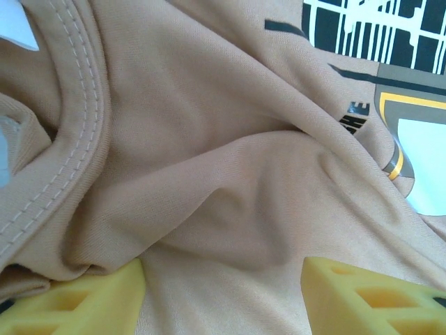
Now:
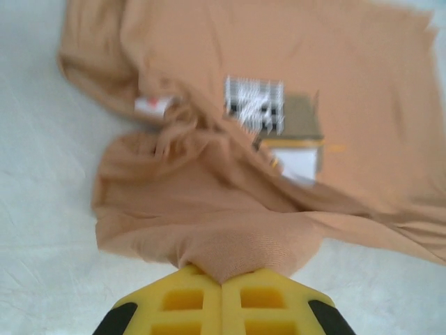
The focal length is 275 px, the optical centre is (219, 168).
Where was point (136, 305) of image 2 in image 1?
on the gripper
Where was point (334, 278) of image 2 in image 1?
out of view
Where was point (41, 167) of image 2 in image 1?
out of view
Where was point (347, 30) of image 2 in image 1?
out of view
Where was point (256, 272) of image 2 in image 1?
moved
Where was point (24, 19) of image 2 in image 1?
out of view
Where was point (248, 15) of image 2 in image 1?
out of view
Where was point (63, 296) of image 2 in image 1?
out of view
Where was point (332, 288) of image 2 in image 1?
out of view
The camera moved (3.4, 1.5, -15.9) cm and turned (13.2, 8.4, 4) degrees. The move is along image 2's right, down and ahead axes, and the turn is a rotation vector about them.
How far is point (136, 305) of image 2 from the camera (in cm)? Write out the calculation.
Same point in image 1: it moves with the camera, so can't triangulate
Depth by eye ≈ 6.1 cm
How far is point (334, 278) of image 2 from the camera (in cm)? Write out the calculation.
Same point in image 1: out of view, so can't triangulate
Depth by eye ≈ 32.4 cm
